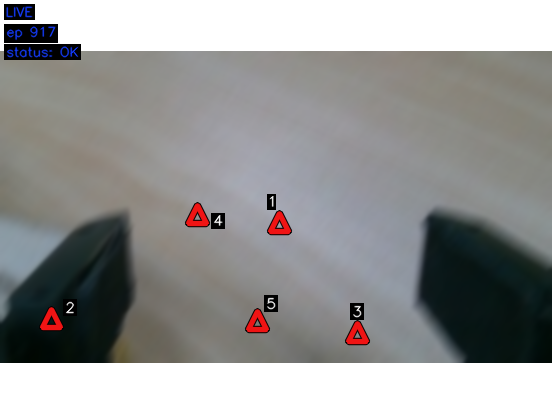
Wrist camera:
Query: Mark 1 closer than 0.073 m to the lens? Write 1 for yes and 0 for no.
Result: 0
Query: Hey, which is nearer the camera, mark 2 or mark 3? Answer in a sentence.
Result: Comparing mark 2 and mark 3, the smaller distance from the camera belongs to mark 2.
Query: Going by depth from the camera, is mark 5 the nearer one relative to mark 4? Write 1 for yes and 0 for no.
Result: 1
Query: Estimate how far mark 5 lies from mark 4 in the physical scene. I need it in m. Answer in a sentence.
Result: Going straight from mark 4 to mark 5 covers 0.052 m.
